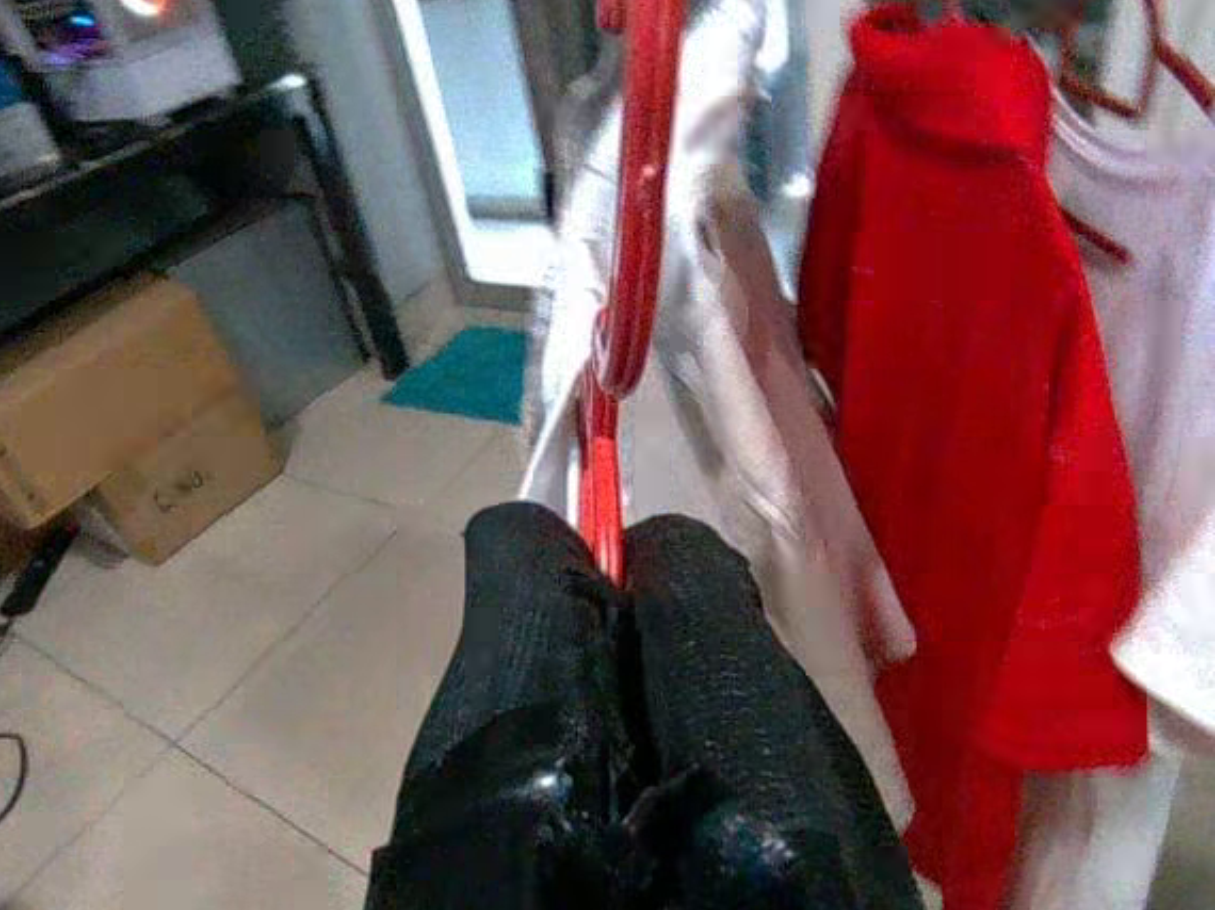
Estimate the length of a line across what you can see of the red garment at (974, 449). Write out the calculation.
Real size ≈ 37.3 cm
Endpoints: (885, 7), (1039, 769)
Apparent size = √((1039 − 885)² + (769 − 7)²) = 777 px
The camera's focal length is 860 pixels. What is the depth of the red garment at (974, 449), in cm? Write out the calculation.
Depth = focal length × real size ÷ apparent size = 860 × 37.3 ÷ 777 = 41.3 cm
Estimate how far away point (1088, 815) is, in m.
0.464
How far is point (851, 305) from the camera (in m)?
0.499
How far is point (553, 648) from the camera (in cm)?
6.9
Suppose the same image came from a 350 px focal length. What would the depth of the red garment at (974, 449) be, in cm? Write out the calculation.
Depth = focal length × real size ÷ apparent size = 350 × 37.3 ÷ 777 = 16.8 cm
